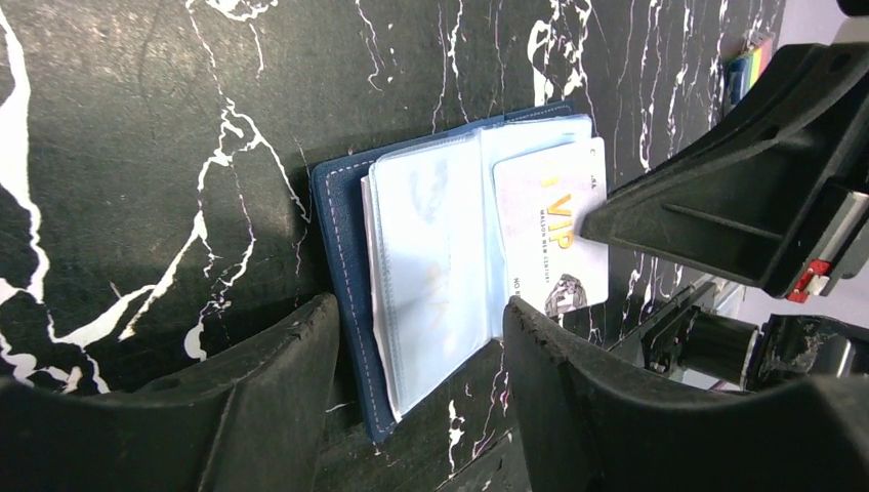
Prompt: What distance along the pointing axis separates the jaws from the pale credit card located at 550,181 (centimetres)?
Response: To be level with the pale credit card located at 550,181, the gripper must still advance 6.7 cm.

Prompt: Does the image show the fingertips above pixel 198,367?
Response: Yes.

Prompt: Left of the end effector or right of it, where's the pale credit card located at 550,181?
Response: To center on the pale credit card located at 550,181, the arm must translate right.

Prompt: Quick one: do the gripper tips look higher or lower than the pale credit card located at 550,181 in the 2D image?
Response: The gripper tips are lower in the 2D image.

